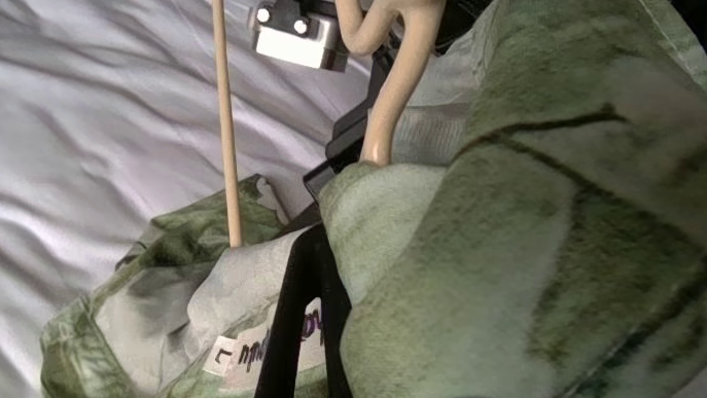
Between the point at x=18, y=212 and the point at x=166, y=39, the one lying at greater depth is the point at x=166, y=39.
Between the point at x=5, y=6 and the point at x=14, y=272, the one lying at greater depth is the point at x=5, y=6.
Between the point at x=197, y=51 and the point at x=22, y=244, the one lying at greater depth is the point at x=197, y=51.
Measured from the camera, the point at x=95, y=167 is 455 millimeters away.
